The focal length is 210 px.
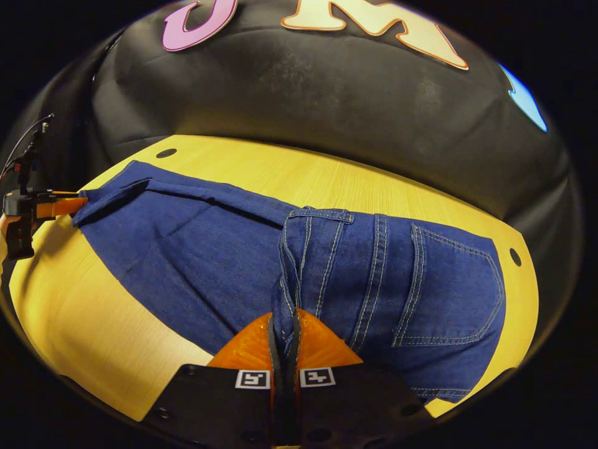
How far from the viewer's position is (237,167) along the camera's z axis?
353mm

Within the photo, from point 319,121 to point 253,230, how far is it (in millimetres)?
280

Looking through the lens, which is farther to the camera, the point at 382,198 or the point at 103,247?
the point at 382,198

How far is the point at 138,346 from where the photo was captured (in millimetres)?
109

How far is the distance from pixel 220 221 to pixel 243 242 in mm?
48

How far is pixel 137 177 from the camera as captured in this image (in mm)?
294

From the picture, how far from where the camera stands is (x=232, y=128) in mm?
406

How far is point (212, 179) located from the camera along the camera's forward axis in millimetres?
320

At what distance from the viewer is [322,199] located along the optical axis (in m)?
0.306

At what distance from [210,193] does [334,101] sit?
28.3 centimetres

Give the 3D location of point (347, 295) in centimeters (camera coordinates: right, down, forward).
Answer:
(3.9, 6.1, 14.7)

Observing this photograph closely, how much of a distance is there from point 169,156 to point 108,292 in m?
0.363

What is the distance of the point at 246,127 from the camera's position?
1.309ft

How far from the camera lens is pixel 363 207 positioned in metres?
0.305

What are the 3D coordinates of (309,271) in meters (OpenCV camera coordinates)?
(0.009, 0.040, 0.153)

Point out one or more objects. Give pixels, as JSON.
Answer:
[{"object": "table", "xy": [91, 325]}, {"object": "back pocket", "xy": [446, 294]}]

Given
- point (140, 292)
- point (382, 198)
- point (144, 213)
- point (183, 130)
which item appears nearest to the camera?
point (140, 292)

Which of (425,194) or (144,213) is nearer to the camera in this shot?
(144,213)
